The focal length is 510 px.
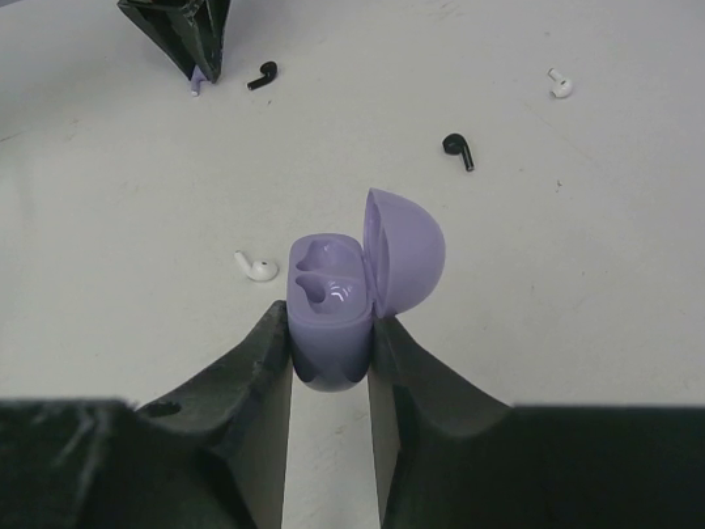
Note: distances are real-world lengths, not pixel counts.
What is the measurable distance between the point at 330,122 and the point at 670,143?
25.8 centimetres

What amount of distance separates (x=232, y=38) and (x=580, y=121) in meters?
0.314

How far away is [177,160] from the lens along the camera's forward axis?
0.389 m

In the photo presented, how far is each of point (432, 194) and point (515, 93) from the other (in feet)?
0.422

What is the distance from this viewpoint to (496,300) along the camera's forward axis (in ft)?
1.051

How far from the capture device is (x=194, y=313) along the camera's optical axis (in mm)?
321

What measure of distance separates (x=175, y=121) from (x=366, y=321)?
0.355m

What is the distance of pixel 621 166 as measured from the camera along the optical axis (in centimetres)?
37.3

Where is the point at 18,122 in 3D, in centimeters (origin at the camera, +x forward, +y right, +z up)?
(41.7, -28.4, 12.1)

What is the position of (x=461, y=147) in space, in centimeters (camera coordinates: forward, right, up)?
(37.8, 8.0, 8.7)

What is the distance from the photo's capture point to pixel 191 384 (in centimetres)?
8.9

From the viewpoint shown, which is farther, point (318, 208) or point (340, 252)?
point (318, 208)

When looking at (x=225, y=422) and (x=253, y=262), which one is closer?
(x=225, y=422)

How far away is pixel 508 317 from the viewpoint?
314mm

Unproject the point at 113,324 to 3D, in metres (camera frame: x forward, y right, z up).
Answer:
(0.319, -0.152, -0.038)

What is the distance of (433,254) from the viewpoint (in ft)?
0.399

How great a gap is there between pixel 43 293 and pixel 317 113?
0.790 feet

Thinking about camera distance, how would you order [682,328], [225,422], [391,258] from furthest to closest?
[682,328]
[391,258]
[225,422]

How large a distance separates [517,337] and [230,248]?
7.61 inches

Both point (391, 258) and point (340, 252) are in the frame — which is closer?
point (391, 258)

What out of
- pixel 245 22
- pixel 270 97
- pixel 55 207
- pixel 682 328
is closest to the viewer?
pixel 682 328

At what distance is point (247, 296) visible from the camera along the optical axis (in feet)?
1.070

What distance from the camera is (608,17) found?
0.465m
